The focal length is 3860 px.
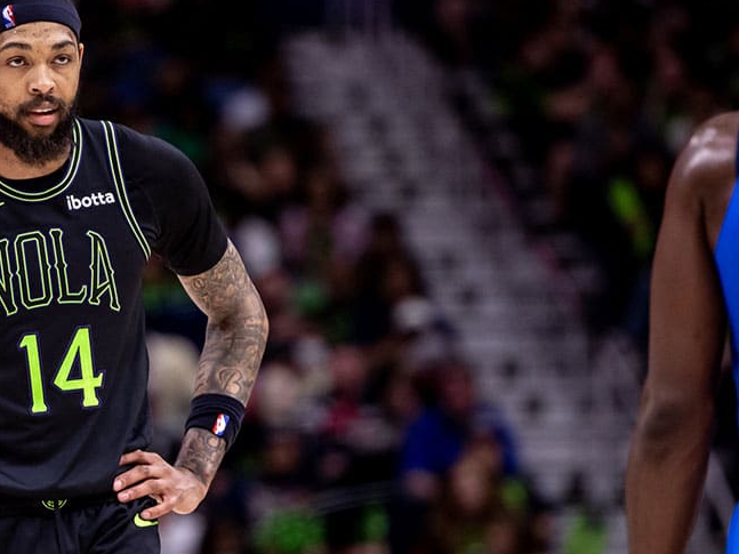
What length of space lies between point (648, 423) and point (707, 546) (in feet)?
65.7

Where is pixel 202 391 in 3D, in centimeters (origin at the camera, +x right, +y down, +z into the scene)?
(-45, 31, 1041)

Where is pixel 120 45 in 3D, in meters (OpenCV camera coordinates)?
(-2.22, -2.07, 34.43)

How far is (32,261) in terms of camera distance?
9.39 m

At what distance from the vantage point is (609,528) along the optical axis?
28.5m

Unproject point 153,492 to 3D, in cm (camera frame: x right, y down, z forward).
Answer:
(-53, 53, 947)

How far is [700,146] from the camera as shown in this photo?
774 cm

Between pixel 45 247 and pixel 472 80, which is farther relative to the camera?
pixel 472 80

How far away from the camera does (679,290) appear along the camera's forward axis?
25.5ft

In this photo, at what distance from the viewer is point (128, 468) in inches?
373

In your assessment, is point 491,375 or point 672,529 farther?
point 491,375

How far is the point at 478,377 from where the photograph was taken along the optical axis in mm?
32306

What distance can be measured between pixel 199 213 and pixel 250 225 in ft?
68.8

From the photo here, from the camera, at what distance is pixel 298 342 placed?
94.0ft

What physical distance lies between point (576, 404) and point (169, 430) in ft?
21.0

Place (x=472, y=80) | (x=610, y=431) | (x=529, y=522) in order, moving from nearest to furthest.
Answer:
(x=529, y=522) → (x=610, y=431) → (x=472, y=80)

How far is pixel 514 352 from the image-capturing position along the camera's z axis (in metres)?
33.1

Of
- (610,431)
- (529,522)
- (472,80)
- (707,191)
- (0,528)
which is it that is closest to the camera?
(707,191)

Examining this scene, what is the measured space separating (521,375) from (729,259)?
25.0 meters

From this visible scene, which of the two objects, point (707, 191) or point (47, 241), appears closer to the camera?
point (707, 191)

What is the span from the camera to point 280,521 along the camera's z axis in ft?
83.1

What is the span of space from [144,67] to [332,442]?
792cm

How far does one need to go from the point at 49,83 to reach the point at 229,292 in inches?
50.3
